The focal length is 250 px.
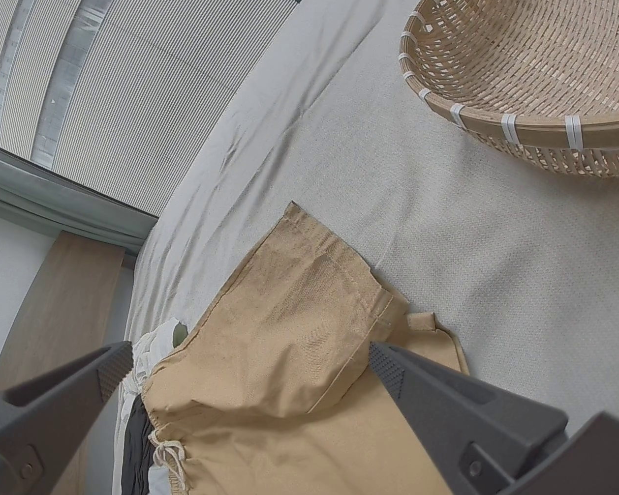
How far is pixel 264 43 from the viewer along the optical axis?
2.988 feet

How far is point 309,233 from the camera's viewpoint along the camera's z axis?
0.315m

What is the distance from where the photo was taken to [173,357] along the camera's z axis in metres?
0.436

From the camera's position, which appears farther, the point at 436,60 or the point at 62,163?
the point at 62,163

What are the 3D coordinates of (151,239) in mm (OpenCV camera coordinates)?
(-773, -28, 1098)

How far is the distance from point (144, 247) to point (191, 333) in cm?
96.5

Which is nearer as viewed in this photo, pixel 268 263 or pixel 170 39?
pixel 268 263

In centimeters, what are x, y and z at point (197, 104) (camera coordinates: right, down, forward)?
(-49.7, -66.4, 98.5)

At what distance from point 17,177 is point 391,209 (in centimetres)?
150.9

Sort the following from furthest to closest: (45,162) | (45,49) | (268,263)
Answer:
(45,162) → (45,49) → (268,263)

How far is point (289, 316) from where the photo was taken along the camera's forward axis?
0.928ft

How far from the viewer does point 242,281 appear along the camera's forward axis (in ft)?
1.282

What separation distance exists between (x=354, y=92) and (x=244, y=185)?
10.72 inches

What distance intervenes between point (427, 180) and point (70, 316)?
129.1cm

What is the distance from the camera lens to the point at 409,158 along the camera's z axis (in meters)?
0.243

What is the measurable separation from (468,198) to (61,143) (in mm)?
1530

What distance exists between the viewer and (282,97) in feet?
1.689

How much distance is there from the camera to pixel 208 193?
65.6 cm

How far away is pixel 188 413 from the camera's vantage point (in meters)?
0.298

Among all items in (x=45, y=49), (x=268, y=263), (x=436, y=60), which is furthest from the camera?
(x=45, y=49)

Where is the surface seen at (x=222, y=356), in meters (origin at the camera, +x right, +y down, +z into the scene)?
(-0.122, 0.165, 0.351)

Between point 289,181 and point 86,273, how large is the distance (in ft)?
3.979
